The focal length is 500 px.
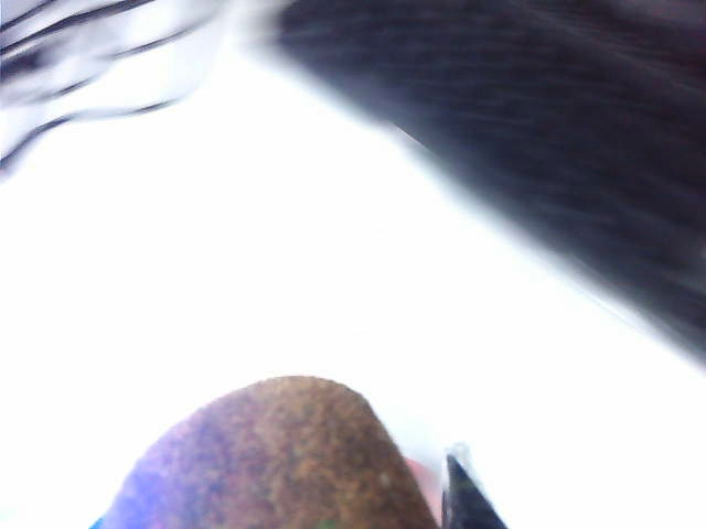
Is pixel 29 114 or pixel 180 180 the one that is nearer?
pixel 180 180

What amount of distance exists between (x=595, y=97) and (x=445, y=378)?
6.56 inches

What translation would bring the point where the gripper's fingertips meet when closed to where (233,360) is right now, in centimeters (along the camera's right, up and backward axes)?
(-6.8, -2.3, -21.0)

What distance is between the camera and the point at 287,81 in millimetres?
348

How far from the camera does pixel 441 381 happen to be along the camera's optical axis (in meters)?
0.280

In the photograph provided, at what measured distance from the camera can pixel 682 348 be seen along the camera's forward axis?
0.260m

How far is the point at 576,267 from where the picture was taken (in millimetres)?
280

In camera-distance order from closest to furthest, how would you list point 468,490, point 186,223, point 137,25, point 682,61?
1. point 468,490
2. point 682,61
3. point 186,223
4. point 137,25

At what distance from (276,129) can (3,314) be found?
22.7cm

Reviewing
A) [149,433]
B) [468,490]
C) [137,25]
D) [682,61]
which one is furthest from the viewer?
[137,25]

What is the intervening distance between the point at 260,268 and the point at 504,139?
0.164 m

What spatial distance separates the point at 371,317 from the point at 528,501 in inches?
4.95

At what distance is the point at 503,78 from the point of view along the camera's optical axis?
27.1cm

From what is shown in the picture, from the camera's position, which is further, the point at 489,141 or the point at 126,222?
the point at 126,222

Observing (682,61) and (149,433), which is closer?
(682,61)

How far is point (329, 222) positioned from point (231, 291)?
76 mm

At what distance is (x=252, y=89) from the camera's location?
352 millimetres

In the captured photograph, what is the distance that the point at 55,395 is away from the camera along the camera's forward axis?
323 mm

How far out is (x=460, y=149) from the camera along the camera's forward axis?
0.274 meters

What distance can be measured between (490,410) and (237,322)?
158mm

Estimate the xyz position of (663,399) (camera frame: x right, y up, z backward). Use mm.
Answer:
(155, -70, -257)

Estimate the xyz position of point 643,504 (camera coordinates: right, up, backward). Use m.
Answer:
(0.140, -0.119, -0.247)

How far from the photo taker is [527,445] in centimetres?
26.4

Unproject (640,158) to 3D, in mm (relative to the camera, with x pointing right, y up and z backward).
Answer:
(137, 51, -245)

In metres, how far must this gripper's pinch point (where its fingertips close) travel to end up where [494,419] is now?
0.198

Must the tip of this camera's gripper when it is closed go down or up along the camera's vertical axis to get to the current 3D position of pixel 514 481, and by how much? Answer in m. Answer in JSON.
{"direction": "down", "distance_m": 0.076}

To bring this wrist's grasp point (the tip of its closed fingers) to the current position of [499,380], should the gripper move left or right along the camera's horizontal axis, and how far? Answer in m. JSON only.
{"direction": "right", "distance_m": 0.085}
